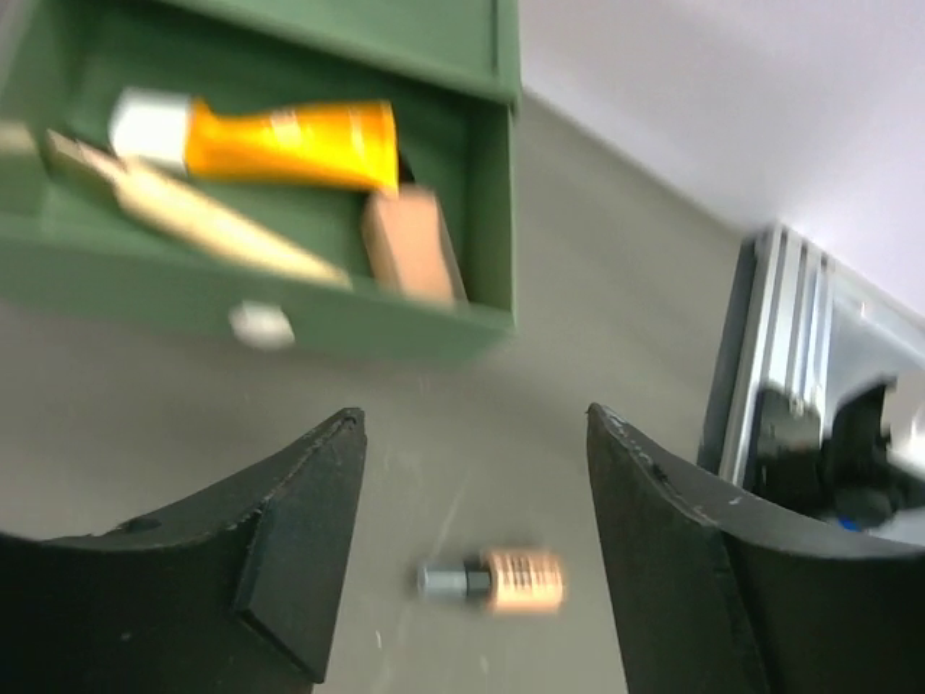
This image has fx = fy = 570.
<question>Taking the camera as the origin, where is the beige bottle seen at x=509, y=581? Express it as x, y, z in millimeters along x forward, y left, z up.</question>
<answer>(350, -25, -146)</answer>
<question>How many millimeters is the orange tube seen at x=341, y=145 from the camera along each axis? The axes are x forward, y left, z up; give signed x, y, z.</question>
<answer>(244, 56, 88)</answer>
